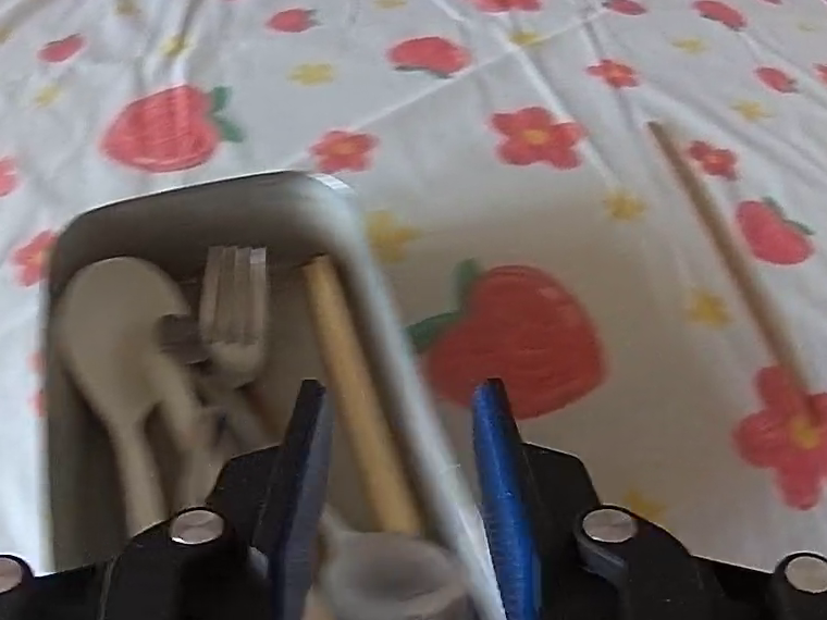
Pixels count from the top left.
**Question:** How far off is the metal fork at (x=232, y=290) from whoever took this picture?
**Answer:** 0.265m.

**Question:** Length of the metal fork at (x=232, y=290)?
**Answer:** 0.056m.

